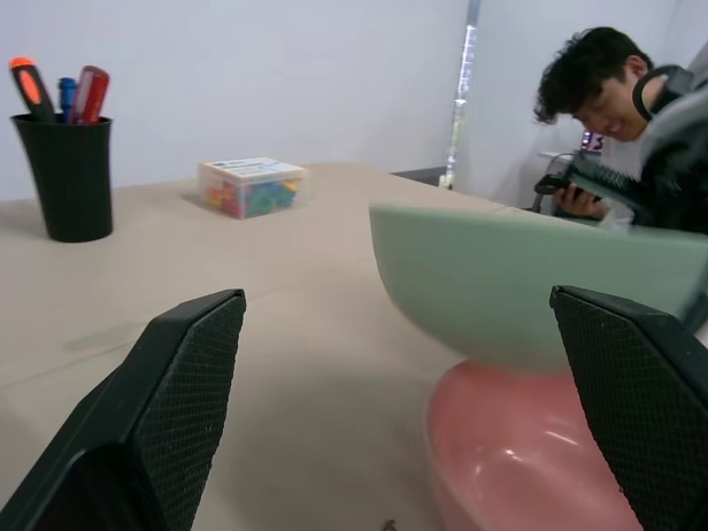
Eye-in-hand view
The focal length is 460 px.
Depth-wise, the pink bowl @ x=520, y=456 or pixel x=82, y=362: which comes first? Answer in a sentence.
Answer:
In the depth comparison of the pink bowl @ x=520, y=456 and pixel x=82, y=362, the closer one is the pink bowl @ x=520, y=456.
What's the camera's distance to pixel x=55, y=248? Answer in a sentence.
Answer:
Pixel x=55, y=248 has a depth from the camera of 0.455 m.
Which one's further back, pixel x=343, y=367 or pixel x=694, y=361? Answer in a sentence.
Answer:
Comparing pixel x=343, y=367 with pixel x=694, y=361, the object at greater depth is pixel x=343, y=367.
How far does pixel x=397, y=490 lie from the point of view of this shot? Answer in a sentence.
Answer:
The depth of pixel x=397, y=490 is 0.208 m.
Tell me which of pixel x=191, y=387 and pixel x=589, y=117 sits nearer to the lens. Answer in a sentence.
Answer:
Of pixel x=191, y=387 and pixel x=589, y=117, nearest the camera position is pixel x=191, y=387.
